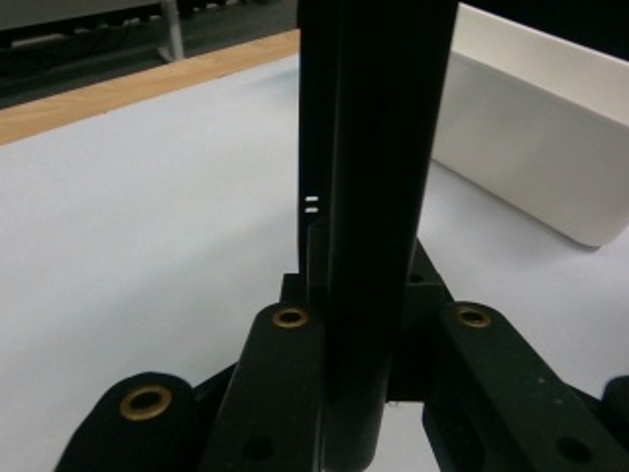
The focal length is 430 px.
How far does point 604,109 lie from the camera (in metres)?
0.326

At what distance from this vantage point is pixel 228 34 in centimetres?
209.3

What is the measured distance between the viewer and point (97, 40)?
1928mm

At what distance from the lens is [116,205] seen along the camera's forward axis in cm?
30.2

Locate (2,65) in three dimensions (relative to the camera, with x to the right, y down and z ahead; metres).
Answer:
(-1.247, -0.681, 1.703)

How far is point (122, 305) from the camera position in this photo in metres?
0.245

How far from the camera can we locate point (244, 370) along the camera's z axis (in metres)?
0.062

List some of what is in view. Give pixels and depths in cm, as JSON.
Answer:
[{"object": "bin", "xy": [588, 148], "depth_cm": 26.6}, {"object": "case", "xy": [372, 118], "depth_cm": 5.4}]

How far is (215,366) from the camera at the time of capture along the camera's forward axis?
0.223 meters

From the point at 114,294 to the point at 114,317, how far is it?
0.056 ft

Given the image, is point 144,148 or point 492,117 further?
point 144,148

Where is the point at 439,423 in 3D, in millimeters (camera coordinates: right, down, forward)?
(23, 34, 77)

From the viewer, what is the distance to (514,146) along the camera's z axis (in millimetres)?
305

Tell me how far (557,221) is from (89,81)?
1830mm

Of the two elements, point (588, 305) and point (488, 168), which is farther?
point (488, 168)

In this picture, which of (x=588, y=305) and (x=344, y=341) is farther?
(x=588, y=305)

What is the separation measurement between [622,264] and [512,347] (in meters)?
0.301

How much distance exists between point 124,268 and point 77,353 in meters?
0.059
